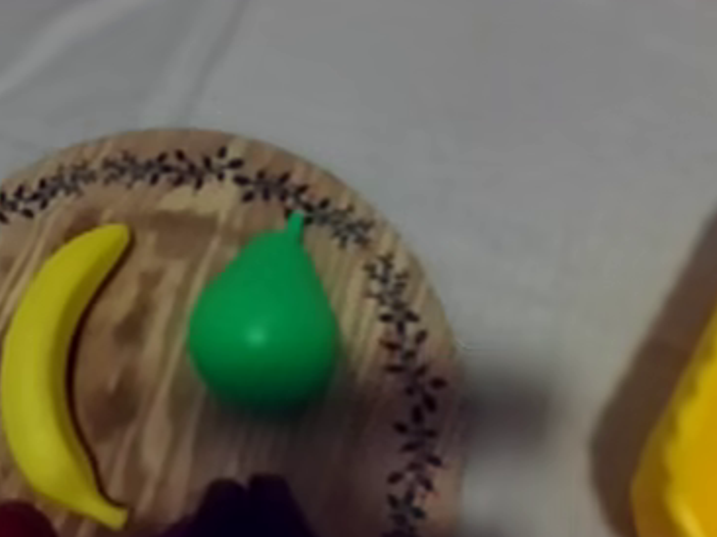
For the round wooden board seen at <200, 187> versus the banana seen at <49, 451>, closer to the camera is the banana.
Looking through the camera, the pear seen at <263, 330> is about 0.312 meters away.
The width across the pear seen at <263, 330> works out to 0.063 meters.
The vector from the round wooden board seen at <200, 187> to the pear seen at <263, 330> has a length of 0.105 meters.
